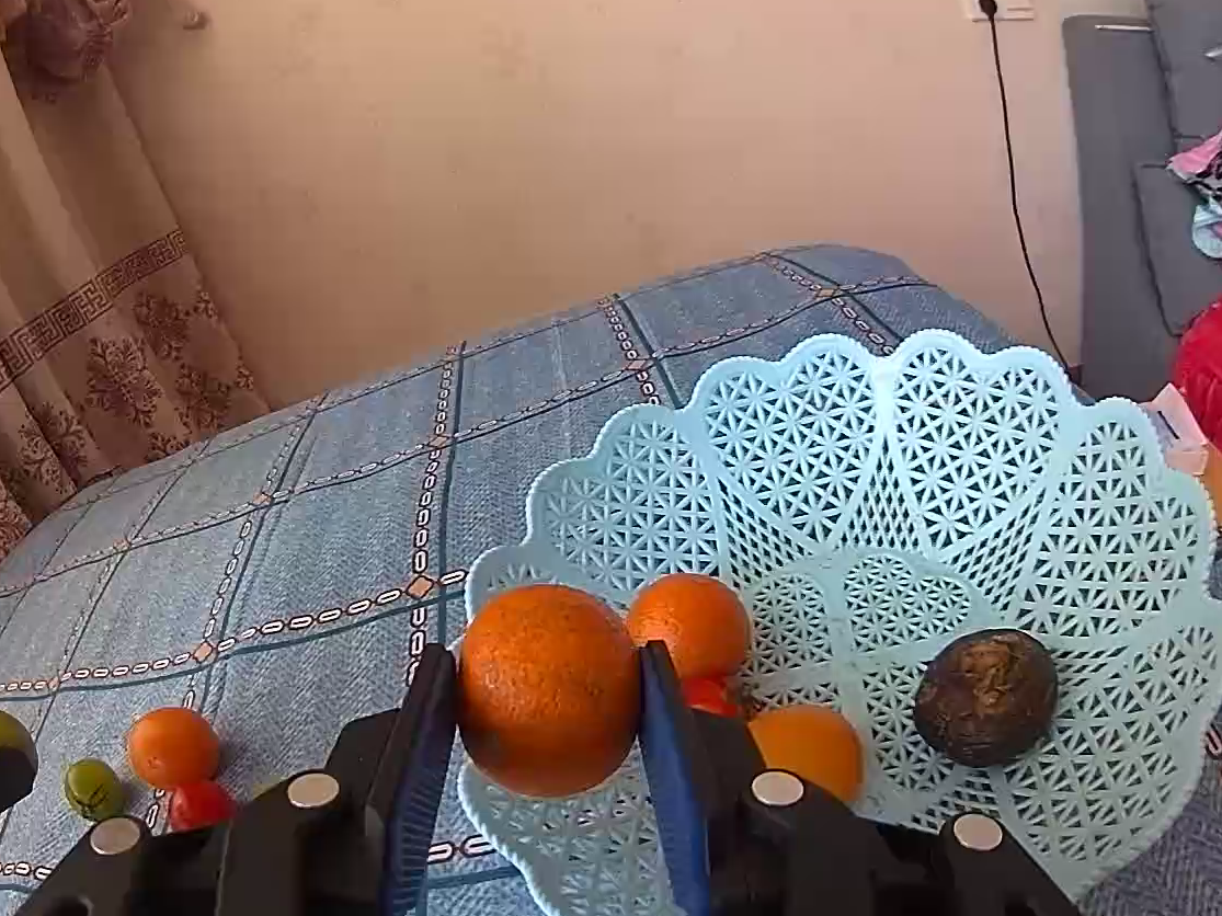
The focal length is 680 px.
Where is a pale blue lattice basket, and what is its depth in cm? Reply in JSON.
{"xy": [932, 491], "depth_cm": 21.6}
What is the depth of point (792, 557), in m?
0.240
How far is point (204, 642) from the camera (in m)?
0.321
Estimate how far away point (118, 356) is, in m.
0.777
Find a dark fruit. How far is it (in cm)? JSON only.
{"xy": [986, 698], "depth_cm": 13.7}
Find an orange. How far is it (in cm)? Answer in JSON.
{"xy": [548, 659], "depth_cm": 11.0}
